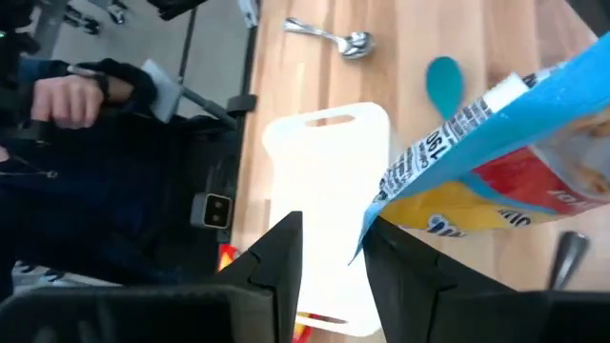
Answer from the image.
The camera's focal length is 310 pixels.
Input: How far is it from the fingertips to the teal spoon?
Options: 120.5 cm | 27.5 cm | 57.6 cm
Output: 27.5 cm
